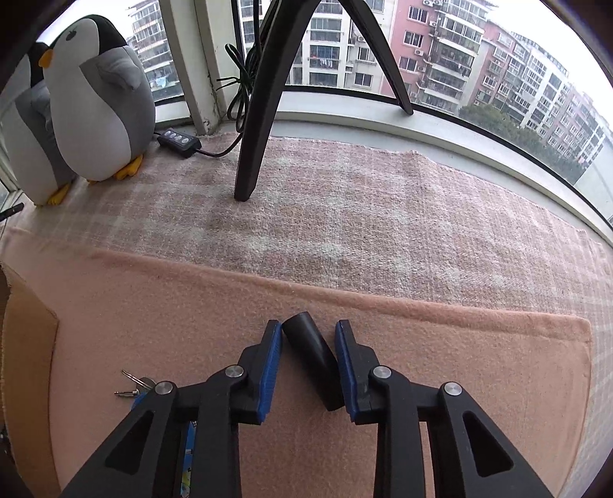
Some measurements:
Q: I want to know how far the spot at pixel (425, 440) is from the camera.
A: Its depth is about 96 mm.
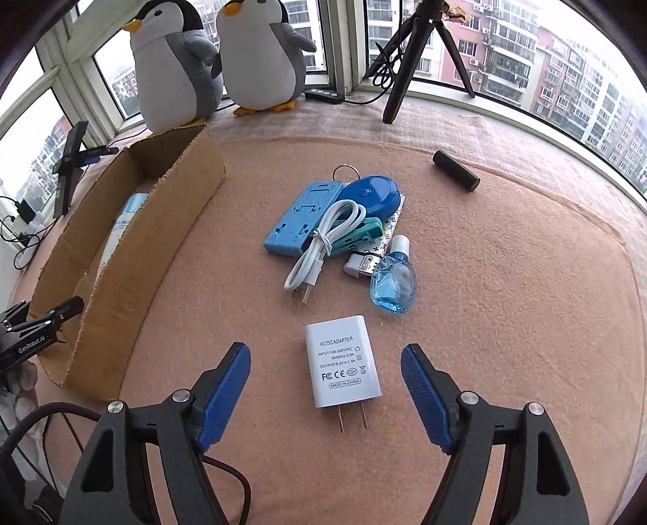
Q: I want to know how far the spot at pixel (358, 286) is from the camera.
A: Its depth is about 167 mm.
